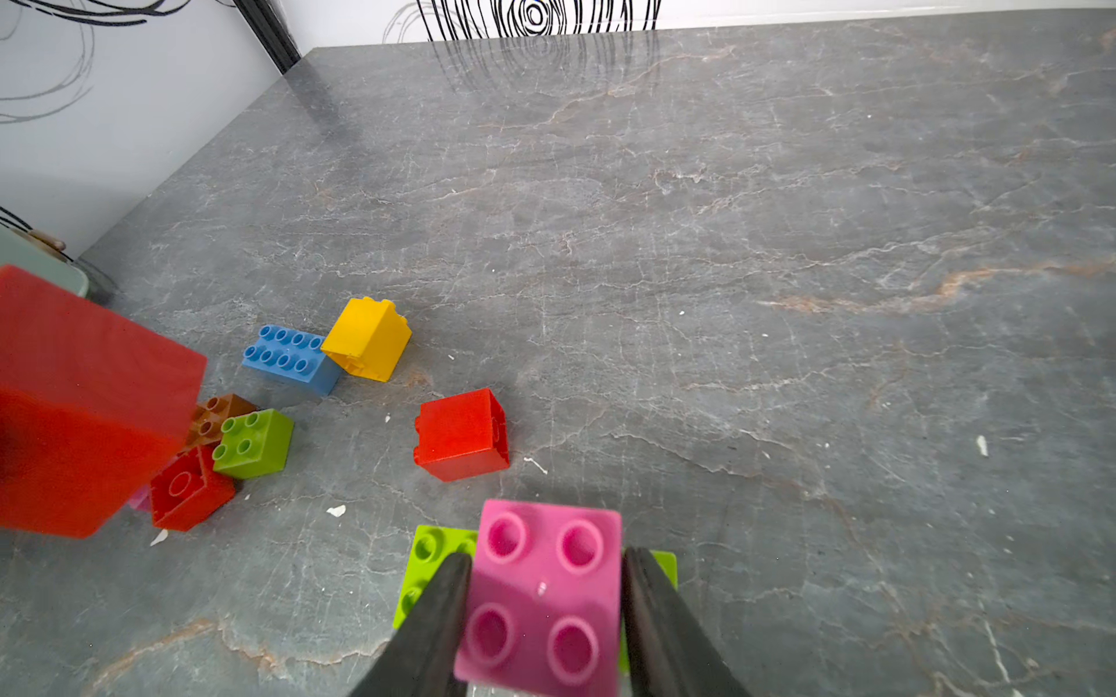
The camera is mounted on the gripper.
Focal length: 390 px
The estimated depth of the blue brick located at [284, 354] from the camera is 26 centimetres.
The estimated depth of the yellow brick located at [369, 335] from the camera is 24 centimetres.
The estimated depth of the small lime green brick located at [250, 453] from the camera is 23 centimetres.
The estimated depth of the pink brick located at [540, 642] from the camera is 8 centimetres.
The blue brick located at [284, 354] has a width of 3 centimetres.
